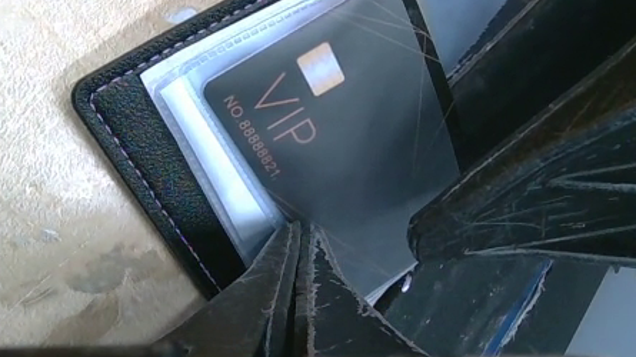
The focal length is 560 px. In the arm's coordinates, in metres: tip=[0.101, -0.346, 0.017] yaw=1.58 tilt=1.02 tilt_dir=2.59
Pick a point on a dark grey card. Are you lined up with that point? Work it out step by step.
Dark grey card: pixel (336, 114)
Where the gripper would land if lowered vertically: (285, 237)
Error right in the image ≈ 0.001 m
Error up in the image ≈ 0.034 m
Image right, in the arm's axes = (cos(yaw), sin(yaw)) = (cos(1.58), sin(1.58)) = (-0.009, 1.000)
Image up, in the arm's axes = (-sin(yaw), cos(yaw)) = (-1.000, -0.009)
Move = error right × image right + error up × image up = 0.001 × (-0.009, 1.000) + 0.034 × (-1.000, -0.009) = (-0.034, 0.001) m
New position = tip + move = (0.101, -0.346) + (-0.034, 0.001) = (0.067, -0.345) m
Distance to move = √((-0.034)² + 0.001²) = 0.034 m
Lined up (within 0.02 m)? 0.034 ≥ 0.02, so no
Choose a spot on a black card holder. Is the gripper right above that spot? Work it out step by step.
Black card holder: pixel (113, 104)
Where the gripper would land if lowered vertically: (285, 237)
Error right in the image ≈ -0.049 m
Error up in the image ≈ 0.035 m
Image right, in the arm's axes = (cos(yaw), sin(yaw)) = (cos(1.58), sin(1.58)) = (-0.009, 1.000)
Image up, in the arm's axes = (-sin(yaw), cos(yaw)) = (-1.000, -0.009)
Move = error right × image right + error up × image up = -0.049 × (-0.009, 1.000) + 0.035 × (-1.000, -0.009) = (-0.035, -0.049) m
New position = tip + move = (0.101, -0.346) + (-0.035, -0.049) = (0.066, -0.395) m
Distance to move = √((-0.035)² + (-0.049)²) = 0.060 m
Lined up (within 0.02 m)? 0.060 ≥ 0.02, so no
